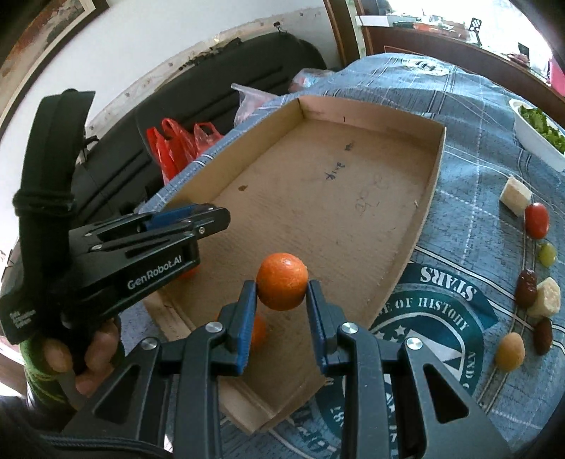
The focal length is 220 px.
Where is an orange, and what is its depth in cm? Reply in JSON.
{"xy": [282, 281], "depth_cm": 10.9}
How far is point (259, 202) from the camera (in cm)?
21.0
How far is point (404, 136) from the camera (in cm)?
19.9
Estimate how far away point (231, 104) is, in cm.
88.2
